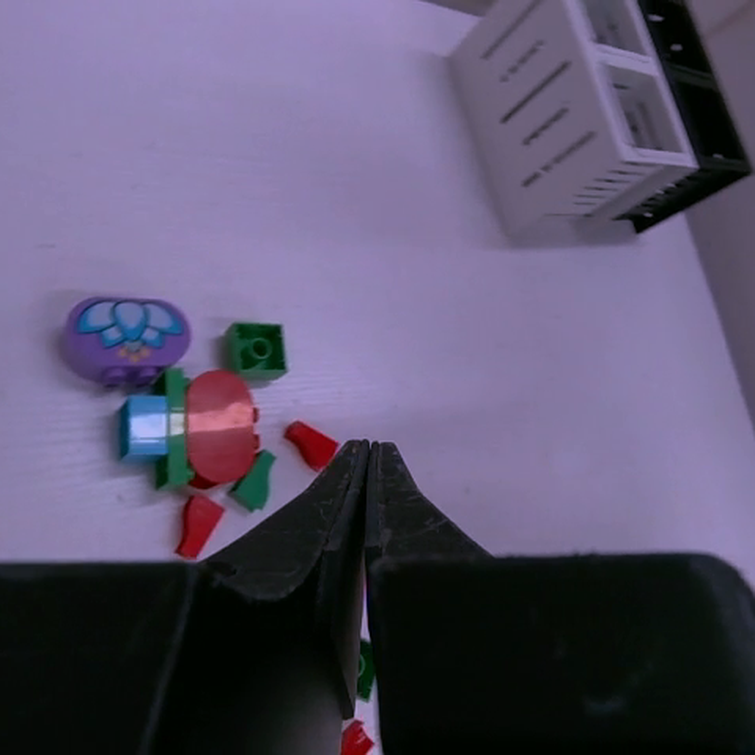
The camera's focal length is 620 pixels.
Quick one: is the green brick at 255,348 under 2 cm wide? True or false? false
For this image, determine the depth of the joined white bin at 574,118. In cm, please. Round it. around 48 cm
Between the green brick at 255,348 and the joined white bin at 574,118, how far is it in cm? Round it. around 31 cm
